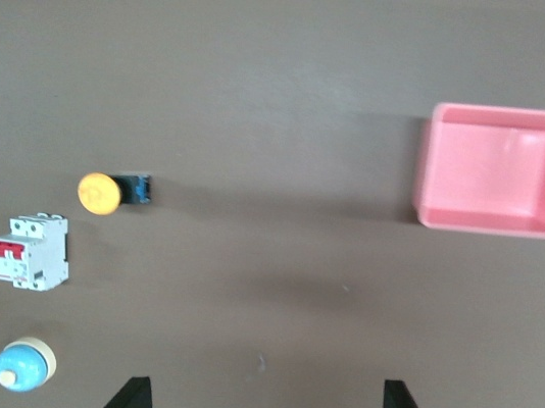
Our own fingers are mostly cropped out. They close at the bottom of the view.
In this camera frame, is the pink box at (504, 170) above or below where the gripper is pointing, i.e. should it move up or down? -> Nudge it up.
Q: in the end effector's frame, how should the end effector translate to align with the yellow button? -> Move the gripper 17.3 centimeters left and 8.5 centimeters up.
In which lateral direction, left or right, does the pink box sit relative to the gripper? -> Hmm, right.
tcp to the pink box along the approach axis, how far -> 26.5 centimeters ahead.
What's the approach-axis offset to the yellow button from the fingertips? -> I'd say 21.5 centimeters.
